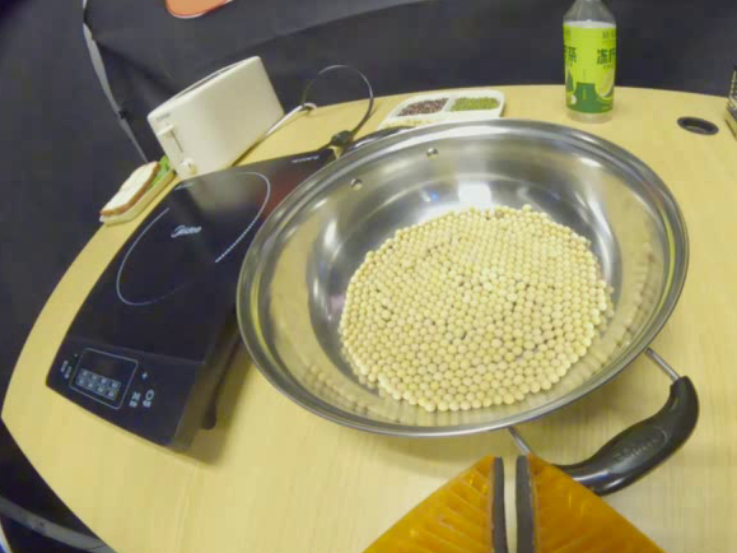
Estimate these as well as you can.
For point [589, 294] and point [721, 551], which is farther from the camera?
Point [589, 294].
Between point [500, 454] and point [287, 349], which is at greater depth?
Point [287, 349].
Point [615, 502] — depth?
Around 15.2 cm.
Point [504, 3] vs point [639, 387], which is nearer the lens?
Point [639, 387].
